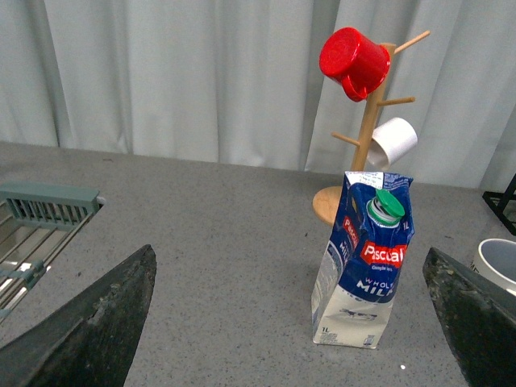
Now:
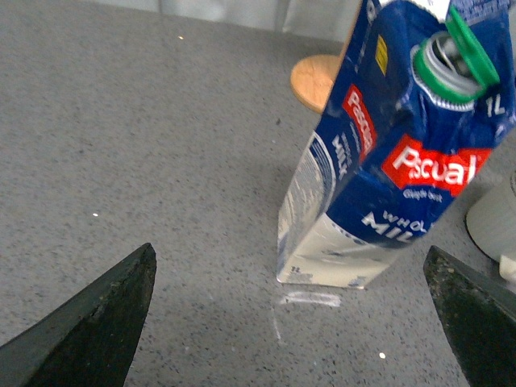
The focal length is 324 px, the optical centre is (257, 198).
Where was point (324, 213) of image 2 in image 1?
[337, 284]
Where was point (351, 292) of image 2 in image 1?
[366, 351]
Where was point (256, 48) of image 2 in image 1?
[287, 184]
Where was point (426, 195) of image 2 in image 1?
[385, 268]
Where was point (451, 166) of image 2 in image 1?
[392, 253]
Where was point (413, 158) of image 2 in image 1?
[371, 250]
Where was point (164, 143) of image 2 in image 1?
[229, 251]
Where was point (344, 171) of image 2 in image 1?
[346, 260]
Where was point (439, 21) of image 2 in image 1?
[377, 190]
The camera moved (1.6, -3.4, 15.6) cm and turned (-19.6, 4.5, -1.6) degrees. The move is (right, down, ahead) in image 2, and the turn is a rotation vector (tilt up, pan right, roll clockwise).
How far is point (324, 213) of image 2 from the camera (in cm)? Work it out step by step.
Match in image 1: (337, 284)
Lens distortion: small
Corrected for the turn = (337, 284) rotated by (19.6, -4.5, 1.6) degrees = (307, 172)
Disparity in y = 172 - 213 = -41 px
Pixels from centre = 172 - 198 = -26 px
Depth = (focal length * move down - pixels from centre * move ahead) / disparity = (324 * (-3.4) - (-26) * 15.6) / (-41) = (-1101.6 - (-405.6)) / (-41) = -696 / (-41) = 17.0 cm
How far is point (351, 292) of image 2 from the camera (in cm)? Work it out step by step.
Match in image 1: (366, 351)
Lens distortion: small
Corrected for the turn = (366, 351) rotated by (19.6, -4.5, 1.6) degrees = (327, 231)
Disparity in y = 231 - 292 = -61 px
Pixels from centre = 231 - 198 = 33 px
Depth = (focal length * move down - pixels from centre * move ahead) / disparity = (324 * (-3.4) - 33 * 15.6) / (-61) = (-1101.6 - 514.8) / (-61) = -1616.4 / (-61) = 26.5 cm
